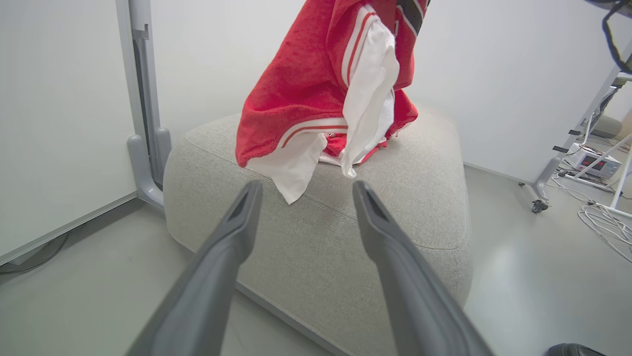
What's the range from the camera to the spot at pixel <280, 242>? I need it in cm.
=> Somewhere near 35.2 centimetres.
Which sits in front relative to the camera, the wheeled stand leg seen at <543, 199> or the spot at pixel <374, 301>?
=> Looks like the spot at pixel <374, 301>.
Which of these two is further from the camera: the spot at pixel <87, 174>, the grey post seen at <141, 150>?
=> The farther one is the grey post seen at <141, 150>.
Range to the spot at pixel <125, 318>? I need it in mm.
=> About 454 millimetres from the camera.
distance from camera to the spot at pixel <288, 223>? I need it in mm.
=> Approximately 341 millimetres.
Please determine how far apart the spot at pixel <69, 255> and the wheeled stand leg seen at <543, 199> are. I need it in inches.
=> Roughly 71.0 inches.
